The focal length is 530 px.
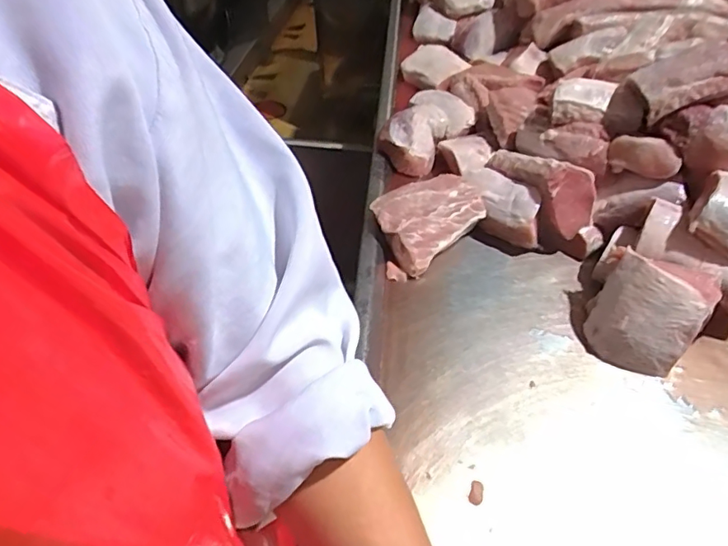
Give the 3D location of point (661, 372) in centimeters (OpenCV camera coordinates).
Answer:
(40.4, 13.5, 69.9)

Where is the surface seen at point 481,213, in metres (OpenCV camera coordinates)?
(0.190, -0.097, 0.848)

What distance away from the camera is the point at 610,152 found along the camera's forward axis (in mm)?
835

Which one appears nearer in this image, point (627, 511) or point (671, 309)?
point (627, 511)

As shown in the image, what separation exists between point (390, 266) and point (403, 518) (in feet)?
1.707

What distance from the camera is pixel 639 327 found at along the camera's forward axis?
67.7 cm

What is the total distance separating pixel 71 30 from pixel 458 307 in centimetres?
65.3

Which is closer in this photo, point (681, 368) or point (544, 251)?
point (681, 368)

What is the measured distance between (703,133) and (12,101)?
88.8 cm

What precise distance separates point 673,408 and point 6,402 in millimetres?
731

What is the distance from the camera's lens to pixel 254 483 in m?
0.306

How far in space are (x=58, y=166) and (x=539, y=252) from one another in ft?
2.580

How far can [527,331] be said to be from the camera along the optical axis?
74.8 cm

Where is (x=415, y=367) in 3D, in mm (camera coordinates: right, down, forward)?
(68, 124, 693)

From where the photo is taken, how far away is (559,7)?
126.9 centimetres

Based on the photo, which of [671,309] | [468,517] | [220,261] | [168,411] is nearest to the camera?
[168,411]

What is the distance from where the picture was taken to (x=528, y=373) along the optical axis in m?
0.698

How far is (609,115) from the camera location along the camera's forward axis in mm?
890

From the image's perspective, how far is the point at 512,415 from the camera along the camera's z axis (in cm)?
65.4

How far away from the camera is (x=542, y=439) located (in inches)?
25.04

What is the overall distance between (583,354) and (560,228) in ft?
0.689

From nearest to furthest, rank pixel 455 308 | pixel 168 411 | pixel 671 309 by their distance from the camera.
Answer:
pixel 168 411, pixel 671 309, pixel 455 308

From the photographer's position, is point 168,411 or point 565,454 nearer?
point 168,411
